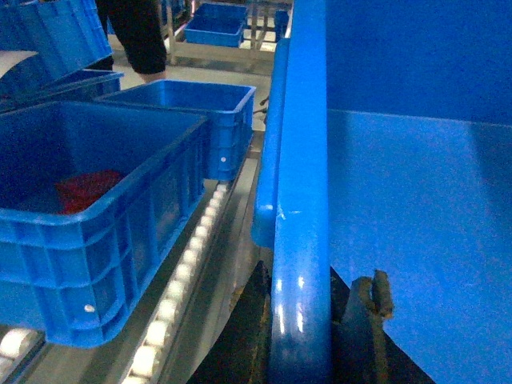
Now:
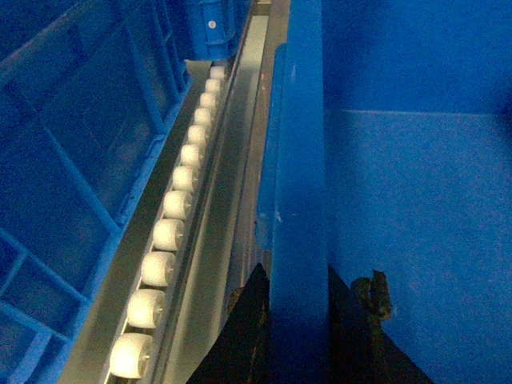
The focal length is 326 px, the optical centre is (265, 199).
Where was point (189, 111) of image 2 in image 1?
[201, 209]
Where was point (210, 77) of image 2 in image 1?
[216, 190]
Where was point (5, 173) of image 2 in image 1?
[135, 207]
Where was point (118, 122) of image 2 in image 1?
[169, 201]
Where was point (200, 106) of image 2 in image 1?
[209, 206]
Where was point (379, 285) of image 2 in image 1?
on the gripper
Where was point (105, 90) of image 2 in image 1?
[170, 183]
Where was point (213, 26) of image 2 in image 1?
[223, 160]
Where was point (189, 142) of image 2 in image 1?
[200, 225]
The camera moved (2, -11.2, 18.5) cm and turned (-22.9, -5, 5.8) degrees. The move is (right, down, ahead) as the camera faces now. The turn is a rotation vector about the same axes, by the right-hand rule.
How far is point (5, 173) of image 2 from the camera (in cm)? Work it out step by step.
Match in image 1: (135, 207)
Lens distortion: small
With the camera's turn undone = (135, 207) rotated by (22.9, 5, -5.8) degrees = (155, 85)
Shift in x = 155 - 5 = 150 px
Pixels from centre = 155 - 265 = -110 px
Depth = (focal length * move right - pixels from centre * move ahead) / shift = (326 * 2 - (-110) * 18.5) / 150 = (652 - (-2035)) / 150 = 2687 / 150 = 17.9 cm
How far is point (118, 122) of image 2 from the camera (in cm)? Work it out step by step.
Match in image 1: (169, 201)
Lens distortion: small
With the camera's turn undone = (169, 201) rotated by (22.9, 5, -5.8) degrees = (187, 75)
Shift in x = 187 - 118 = 69 px
Pixels from centre = 187 - 265 = -78 px
Depth = (focal length * move right - pixels from centre * move ahead) / shift = (326 * 2 - (-78) * 18.5) / 69 = (652 - (-1443)) / 69 = 2095 / 69 = 30.4 cm
